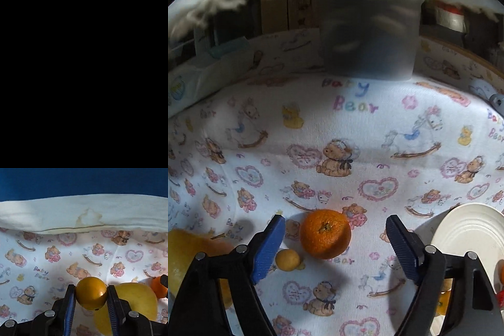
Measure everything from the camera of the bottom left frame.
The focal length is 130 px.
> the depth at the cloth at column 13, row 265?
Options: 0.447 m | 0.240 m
0.240 m
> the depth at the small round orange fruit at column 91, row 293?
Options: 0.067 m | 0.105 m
0.105 m
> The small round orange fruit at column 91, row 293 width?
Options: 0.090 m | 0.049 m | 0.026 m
0.026 m
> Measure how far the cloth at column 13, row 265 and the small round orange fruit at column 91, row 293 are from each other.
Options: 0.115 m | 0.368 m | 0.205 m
0.205 m
